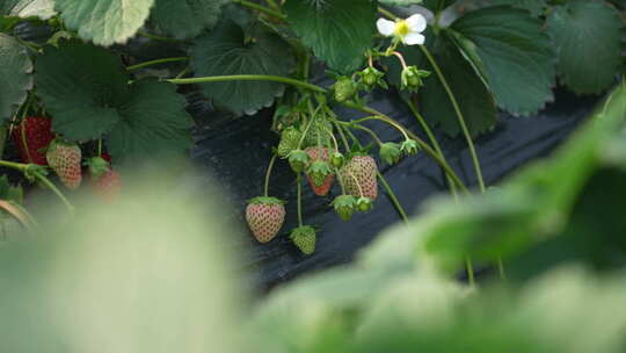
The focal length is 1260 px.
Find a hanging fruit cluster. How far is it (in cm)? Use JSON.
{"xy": [325, 160], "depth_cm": 74.9}
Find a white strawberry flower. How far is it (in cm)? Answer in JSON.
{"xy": [405, 29], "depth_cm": 76.2}
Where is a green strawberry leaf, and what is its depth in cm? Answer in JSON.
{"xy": [109, 102], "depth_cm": 75.1}
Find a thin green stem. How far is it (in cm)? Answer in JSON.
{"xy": [322, 91], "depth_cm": 77.8}
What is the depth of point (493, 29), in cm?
88.1
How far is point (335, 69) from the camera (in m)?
0.762
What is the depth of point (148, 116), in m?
0.748
